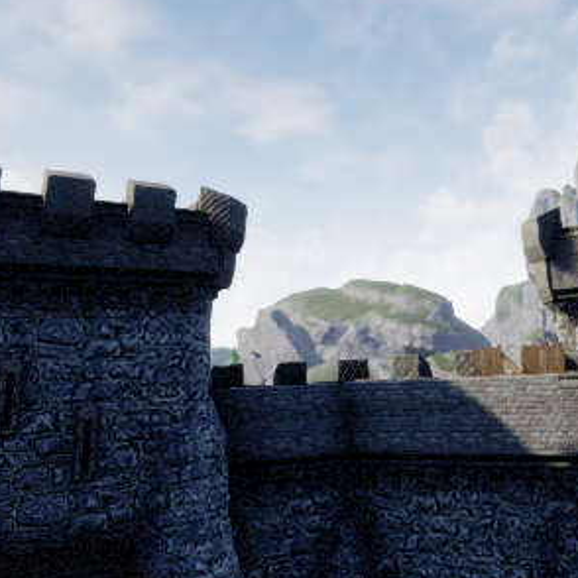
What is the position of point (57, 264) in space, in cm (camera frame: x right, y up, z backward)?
(-676, 94, -2044)

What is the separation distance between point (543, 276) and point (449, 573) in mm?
11681

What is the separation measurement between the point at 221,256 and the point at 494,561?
14.0 m

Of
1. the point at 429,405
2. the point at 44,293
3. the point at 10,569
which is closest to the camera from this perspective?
the point at 10,569

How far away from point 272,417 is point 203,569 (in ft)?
18.3

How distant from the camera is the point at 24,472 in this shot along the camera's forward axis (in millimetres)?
20111

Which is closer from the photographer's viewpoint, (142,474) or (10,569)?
(10,569)

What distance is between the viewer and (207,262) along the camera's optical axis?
22.5 metres

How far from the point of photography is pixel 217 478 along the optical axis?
72.7ft

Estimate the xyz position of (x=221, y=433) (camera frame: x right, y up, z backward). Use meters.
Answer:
(-2.03, -4.61, -22.62)

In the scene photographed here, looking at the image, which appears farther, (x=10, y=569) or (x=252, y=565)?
(x=252, y=565)

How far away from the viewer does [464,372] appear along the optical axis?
27.2 meters

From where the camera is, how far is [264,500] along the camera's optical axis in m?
25.0

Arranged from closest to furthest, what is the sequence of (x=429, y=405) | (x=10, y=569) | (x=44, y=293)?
1. (x=10, y=569)
2. (x=44, y=293)
3. (x=429, y=405)

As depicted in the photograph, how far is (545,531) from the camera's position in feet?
70.2

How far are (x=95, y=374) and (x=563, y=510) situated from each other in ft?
51.5

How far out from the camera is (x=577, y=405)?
67.6ft

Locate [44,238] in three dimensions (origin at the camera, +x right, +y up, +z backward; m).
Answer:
(-7.19, 1.71, -20.42)

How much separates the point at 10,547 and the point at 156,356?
20.0 feet

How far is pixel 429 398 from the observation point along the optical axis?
23583 millimetres

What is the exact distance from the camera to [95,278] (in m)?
21.0

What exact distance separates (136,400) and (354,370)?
38.0ft

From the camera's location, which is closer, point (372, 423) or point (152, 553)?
point (152, 553)
